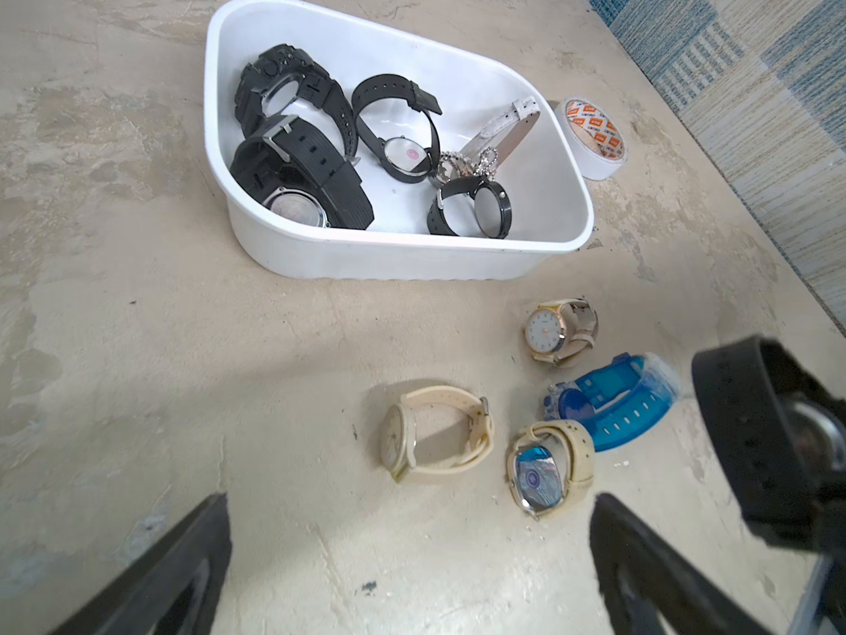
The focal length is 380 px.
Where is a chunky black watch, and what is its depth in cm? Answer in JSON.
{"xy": [406, 160], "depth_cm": 29.4}
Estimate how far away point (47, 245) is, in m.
0.184
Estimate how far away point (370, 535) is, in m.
0.185
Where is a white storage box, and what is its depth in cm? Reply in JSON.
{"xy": [357, 47], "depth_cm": 25.9}
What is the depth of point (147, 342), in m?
0.183
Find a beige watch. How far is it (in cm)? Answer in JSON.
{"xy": [398, 428], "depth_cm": 18.8}
